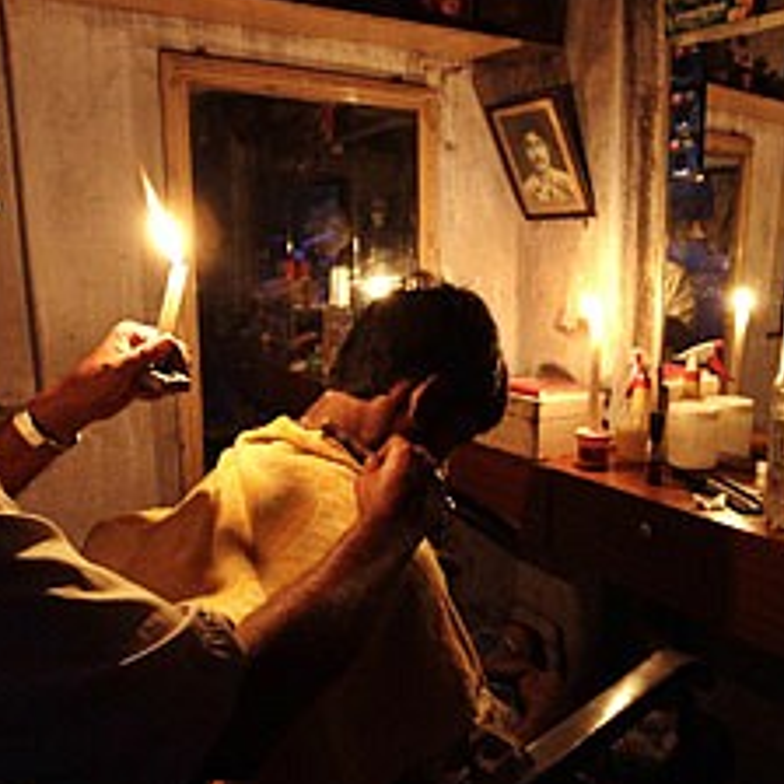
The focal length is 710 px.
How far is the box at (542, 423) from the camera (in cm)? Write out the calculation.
Opposite edges: (481, 441), (586, 391)
Actual span ≈ 40.3 cm
Span in pixels = √((586 - 481)² + (441 - 391)²) = 116 px
Distance from the camera = focal length · actual span / span in pixels = 710 · 40.3 / 116 = 246.7 cm
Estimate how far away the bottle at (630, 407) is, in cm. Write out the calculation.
Opposite edges: (637, 351), (628, 464)
Actual span ≈ 37.5 cm
Span in pixels = √((637 - 628)² + (464 - 351)²) = 113 px
Distance from the camera = focal length · actual span / span in pixels = 710 · 37.5 / 113 = 235.6 cm
